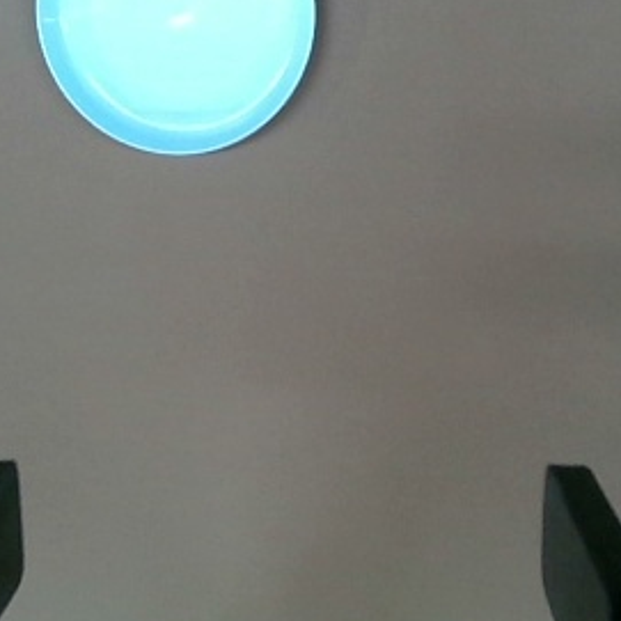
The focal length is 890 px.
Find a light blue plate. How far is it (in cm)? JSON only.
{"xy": [175, 3], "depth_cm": 58.8}
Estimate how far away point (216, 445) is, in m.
0.65
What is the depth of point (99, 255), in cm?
63.2
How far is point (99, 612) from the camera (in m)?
0.69
